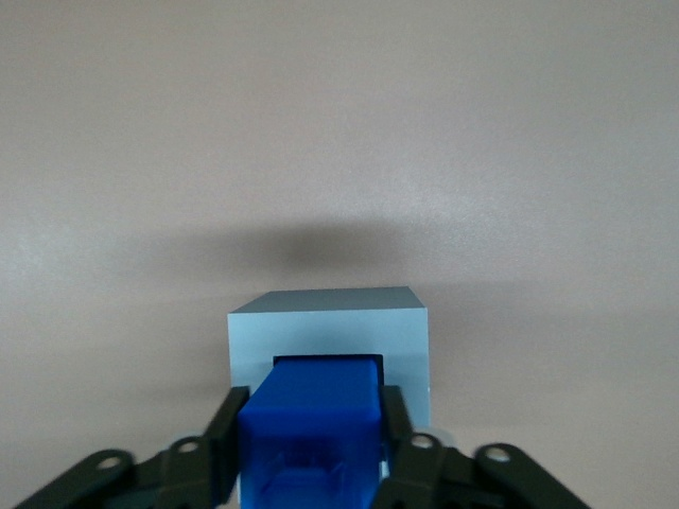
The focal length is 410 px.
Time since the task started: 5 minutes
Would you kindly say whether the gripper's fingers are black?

Yes, the gripper's fingers are black.

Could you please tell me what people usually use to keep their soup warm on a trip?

People usually use an insulated flask to keep soup warm on a trip.

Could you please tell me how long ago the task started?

The task started 5 minutes ago.

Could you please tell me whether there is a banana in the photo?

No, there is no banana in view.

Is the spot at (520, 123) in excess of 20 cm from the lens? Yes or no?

yes

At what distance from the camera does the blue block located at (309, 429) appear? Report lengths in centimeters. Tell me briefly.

It's roughly 12.6 cm from the lens.

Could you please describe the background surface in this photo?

It is a plain, smooth, greyish-beige surface with a slight sheen.

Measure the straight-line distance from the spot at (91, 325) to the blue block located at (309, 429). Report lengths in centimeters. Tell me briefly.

I'd say 21.5 cm.

